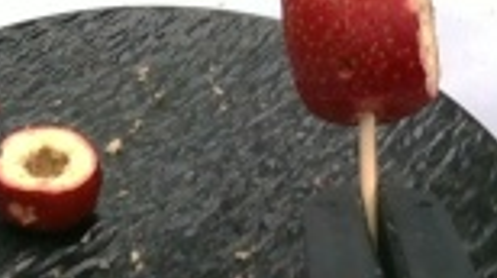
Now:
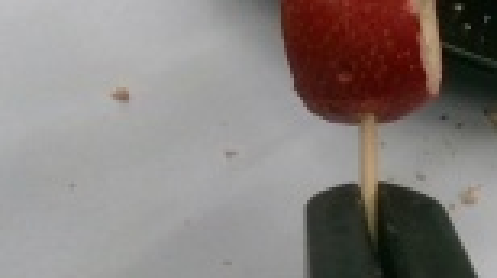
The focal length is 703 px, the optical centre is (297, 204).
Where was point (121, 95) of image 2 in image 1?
out of view
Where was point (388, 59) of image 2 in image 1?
moved
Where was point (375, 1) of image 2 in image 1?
moved
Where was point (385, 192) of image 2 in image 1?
on the gripper
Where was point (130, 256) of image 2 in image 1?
out of view
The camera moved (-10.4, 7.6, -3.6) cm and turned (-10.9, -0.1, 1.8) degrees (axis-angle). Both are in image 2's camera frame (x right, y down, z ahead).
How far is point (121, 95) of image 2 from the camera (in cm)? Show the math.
Match in image 1: out of view, so can't triangulate
Depth ≈ 17.7 cm
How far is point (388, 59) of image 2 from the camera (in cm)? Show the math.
Match in image 1: it moved, so can't triangulate
Depth ≈ 9.3 cm
